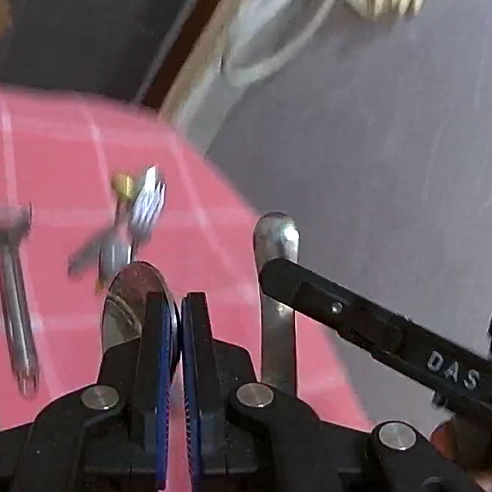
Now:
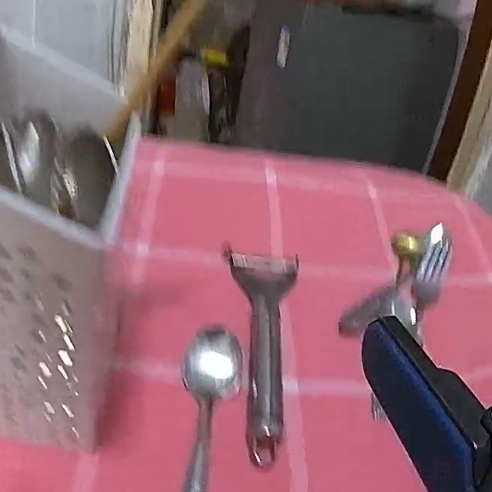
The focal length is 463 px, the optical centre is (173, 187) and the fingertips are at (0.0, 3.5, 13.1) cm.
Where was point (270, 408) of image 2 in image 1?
[25, 345]
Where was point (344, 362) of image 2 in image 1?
[77, 300]
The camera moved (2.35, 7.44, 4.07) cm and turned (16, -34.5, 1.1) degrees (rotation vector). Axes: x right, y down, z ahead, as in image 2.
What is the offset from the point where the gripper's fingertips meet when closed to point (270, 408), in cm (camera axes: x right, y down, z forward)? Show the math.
Match in image 1: (25, 345)
Lens distortion: too large to triangulate
Estimated depth ≈ 21.9 cm
Right of the camera ≈ 5.1 cm
Down from the camera ≈ 11.5 cm
Offset = (right, down, depth) - fingertips = (5.1, 11.5, 21.9) - (0.0, 3.5, 13.1) = (5.1, 8.0, 8.8) cm
If I closed now, would that point be between the fingertips? no
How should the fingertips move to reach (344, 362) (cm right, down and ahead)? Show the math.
Match in image 1: (77, 300)
Lens distortion: too large to triangulate
Estimated depth ≈ 26.3 cm
Right of the camera ≈ 10.8 cm
Down from the camera ≈ 11.0 cm
Offset = (right, down, depth) - fingertips = (10.8, 11.0, 26.3) - (0.0, 3.5, 13.1) = (10.8, 7.5, 13.2) cm
If I closed now, would that point be between the fingertips? no
